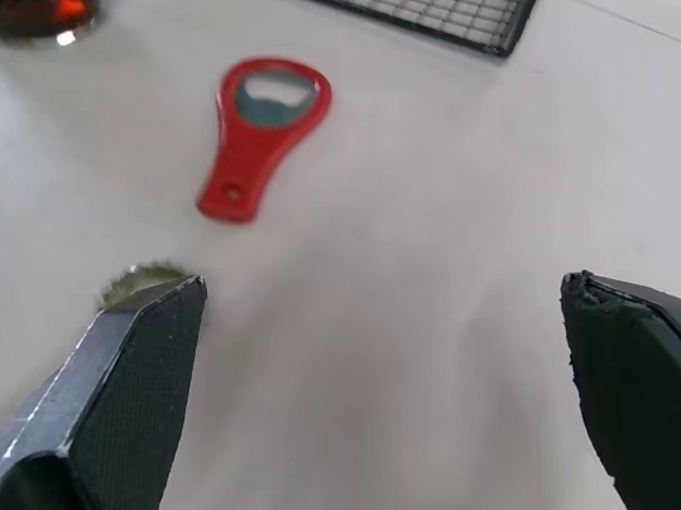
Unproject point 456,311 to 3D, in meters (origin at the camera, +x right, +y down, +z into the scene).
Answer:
(0.034, 0.017, 0.148)

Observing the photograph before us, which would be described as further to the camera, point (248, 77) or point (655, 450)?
point (248, 77)

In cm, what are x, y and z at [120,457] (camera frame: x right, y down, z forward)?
(-2.8, 2.6, 6.4)

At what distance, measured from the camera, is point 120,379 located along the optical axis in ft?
0.214

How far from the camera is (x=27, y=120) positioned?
177mm

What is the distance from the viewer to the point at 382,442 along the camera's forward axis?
0.123m

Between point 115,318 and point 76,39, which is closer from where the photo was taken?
point 115,318

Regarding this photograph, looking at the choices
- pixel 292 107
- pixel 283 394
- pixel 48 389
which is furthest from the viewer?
pixel 292 107

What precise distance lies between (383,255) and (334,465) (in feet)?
0.217

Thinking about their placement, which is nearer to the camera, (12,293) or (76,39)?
(12,293)

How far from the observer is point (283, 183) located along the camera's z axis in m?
0.172

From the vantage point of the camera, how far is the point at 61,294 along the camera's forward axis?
13.8 centimetres

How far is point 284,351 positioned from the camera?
0.134m

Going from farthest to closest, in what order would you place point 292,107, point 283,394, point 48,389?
1. point 292,107
2. point 283,394
3. point 48,389

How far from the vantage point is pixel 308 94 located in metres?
0.202

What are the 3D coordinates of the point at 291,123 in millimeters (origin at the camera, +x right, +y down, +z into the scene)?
(-19, -50, 188)

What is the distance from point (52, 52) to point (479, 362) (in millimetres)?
202

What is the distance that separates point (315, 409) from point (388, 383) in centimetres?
2.1

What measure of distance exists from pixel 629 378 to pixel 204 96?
171 millimetres

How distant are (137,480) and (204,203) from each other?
106 mm

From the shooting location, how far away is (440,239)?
16.6 cm

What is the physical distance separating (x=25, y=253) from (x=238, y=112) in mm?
87

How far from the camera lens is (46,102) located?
0.600 ft
